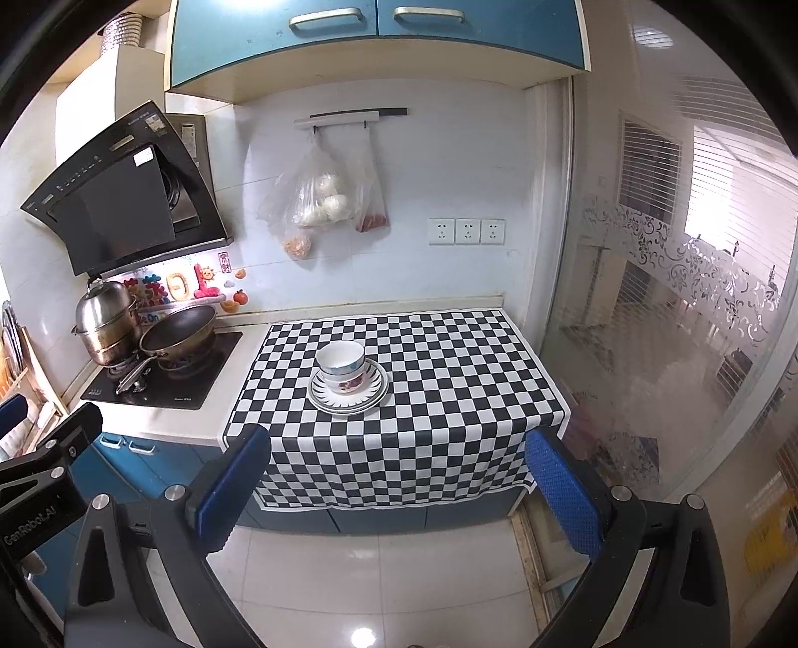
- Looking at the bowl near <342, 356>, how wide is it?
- around 12.2 cm
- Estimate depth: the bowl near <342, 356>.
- around 73.5 cm
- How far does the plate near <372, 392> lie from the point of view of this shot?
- around 76.4 cm
